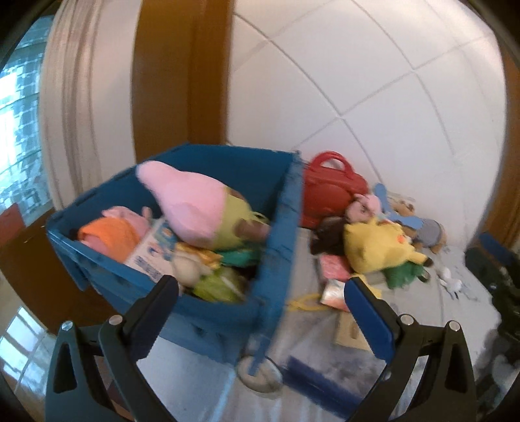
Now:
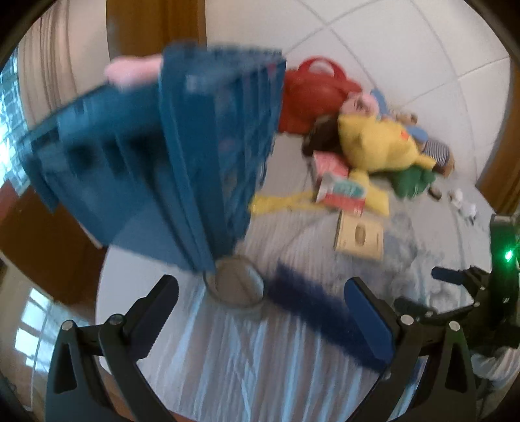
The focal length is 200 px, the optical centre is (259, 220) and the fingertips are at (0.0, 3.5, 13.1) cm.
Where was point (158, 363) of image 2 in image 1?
out of view
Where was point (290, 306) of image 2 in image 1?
[299, 387]
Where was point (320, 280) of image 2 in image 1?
[322, 368]
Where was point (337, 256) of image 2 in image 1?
[335, 348]
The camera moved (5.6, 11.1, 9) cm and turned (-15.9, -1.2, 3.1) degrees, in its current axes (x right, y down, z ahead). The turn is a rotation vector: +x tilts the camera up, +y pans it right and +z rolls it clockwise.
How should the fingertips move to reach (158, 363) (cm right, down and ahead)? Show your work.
In image 1: out of view, so can't triangulate
Estimated depth ≈ 20.9 cm
Right of the camera ≈ -14.9 cm
Down from the camera ≈ 21.2 cm
Offset = (right, down, depth) - fingertips = (-14.9, 21.2, 20.9) - (0.0, 3.5, 13.1) = (-14.9, 17.7, 7.8) cm
Between the fingers? no
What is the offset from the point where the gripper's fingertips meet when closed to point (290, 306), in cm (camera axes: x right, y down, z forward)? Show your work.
In image 1: (299, 387)
Lens distortion: too large to triangulate
Estimated depth ≈ 28.3 cm
Right of the camera ≈ 4.8 cm
Down from the camera ≈ 13.3 cm
Offset = (right, down, depth) - fingertips = (4.8, 13.3, 28.3) - (0.0, 3.5, 13.1) = (4.8, 9.8, 15.2) cm
Between the fingers? no
